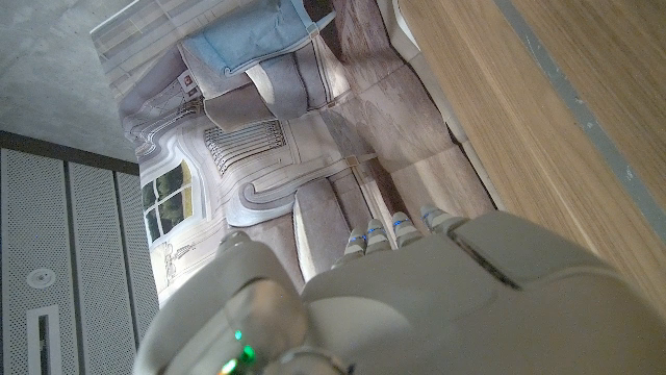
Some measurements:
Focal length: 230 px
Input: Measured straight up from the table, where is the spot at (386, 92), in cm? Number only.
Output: 10.9
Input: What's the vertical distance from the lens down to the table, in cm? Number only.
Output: 19.6
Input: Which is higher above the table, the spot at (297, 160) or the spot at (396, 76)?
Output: spot at (297, 160)
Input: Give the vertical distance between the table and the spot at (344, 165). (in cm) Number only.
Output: 25.8
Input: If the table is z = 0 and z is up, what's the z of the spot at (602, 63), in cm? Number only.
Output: 0.0
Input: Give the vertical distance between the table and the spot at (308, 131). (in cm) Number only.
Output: 31.3
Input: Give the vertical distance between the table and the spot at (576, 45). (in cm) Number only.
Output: 0.0
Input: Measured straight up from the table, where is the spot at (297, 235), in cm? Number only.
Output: 39.0
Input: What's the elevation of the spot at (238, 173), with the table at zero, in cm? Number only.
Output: 48.2
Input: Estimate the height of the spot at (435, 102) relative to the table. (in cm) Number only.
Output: 2.4
